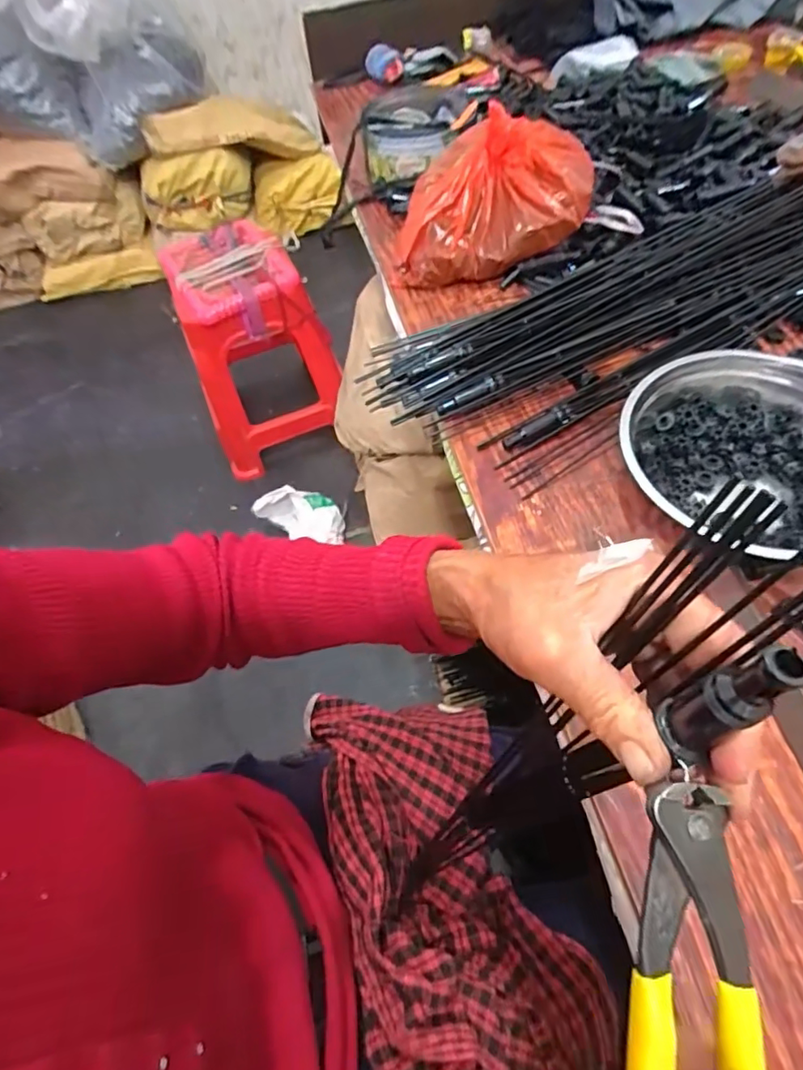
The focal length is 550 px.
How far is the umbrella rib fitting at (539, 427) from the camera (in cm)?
57.0
